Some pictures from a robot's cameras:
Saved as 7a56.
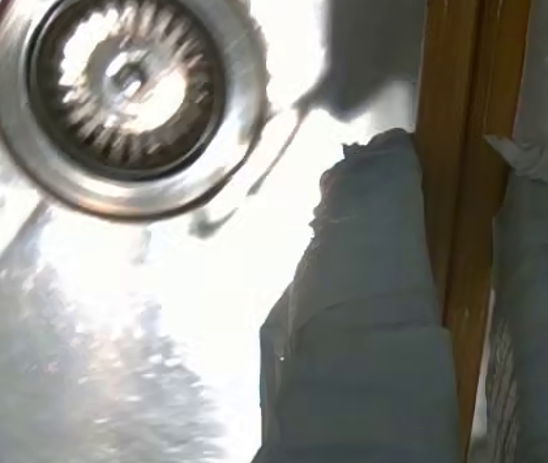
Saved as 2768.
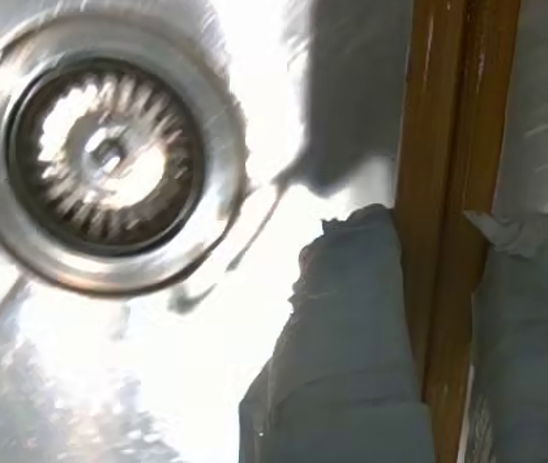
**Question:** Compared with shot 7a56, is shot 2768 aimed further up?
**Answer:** yes

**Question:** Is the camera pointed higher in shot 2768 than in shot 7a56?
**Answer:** yes

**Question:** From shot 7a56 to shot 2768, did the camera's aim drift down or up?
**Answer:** up

